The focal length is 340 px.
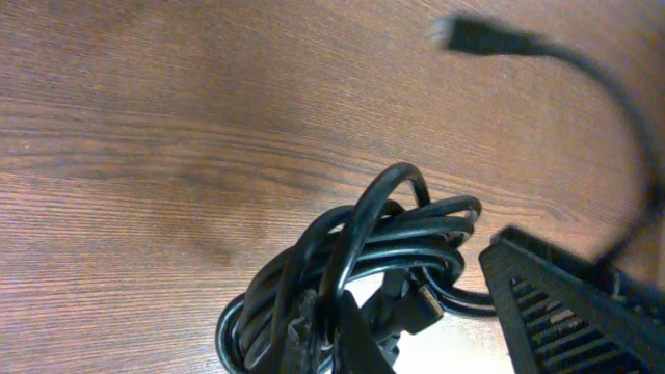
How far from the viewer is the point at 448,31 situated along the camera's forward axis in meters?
0.32

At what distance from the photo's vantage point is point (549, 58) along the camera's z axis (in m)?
0.42

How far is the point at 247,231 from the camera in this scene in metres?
0.23

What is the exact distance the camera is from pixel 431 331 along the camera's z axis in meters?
0.33

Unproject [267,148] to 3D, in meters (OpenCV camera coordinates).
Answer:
(-0.045, -0.027, 0.233)

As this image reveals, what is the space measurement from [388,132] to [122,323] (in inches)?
9.11

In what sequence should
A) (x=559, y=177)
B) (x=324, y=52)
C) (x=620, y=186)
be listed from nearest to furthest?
1. (x=324, y=52)
2. (x=559, y=177)
3. (x=620, y=186)

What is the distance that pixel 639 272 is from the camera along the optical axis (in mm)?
626

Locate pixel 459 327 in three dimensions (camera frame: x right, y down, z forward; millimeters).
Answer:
(134, 148, 354)

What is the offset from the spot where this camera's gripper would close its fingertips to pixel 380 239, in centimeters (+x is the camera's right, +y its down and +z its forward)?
(1.5, -1.8, 0.5)

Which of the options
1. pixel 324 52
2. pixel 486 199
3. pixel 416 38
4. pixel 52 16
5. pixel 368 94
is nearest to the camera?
pixel 52 16

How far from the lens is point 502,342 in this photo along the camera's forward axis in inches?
15.70

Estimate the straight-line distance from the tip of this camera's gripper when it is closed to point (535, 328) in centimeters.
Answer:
9.5

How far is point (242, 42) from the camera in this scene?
22.1cm

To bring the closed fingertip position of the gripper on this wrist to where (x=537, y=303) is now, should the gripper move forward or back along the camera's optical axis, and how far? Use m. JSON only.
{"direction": "forward", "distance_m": 0.040}

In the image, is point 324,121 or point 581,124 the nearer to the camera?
point 324,121

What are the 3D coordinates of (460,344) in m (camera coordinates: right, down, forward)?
(0.136, 0.167, 0.357)

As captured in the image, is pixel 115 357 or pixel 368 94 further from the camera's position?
pixel 368 94

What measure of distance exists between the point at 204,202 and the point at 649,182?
795 millimetres

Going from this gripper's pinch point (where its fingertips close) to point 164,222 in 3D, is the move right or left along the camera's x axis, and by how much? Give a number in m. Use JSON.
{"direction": "left", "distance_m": 0.100}

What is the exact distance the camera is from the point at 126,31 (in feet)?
0.61

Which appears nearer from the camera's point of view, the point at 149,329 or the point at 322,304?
the point at 322,304

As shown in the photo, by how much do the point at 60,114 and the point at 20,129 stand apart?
1.8cm

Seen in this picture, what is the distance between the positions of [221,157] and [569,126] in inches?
18.39

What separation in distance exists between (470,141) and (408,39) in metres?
0.12

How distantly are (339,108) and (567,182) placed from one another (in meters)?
0.38

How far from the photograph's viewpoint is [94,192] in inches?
7.19
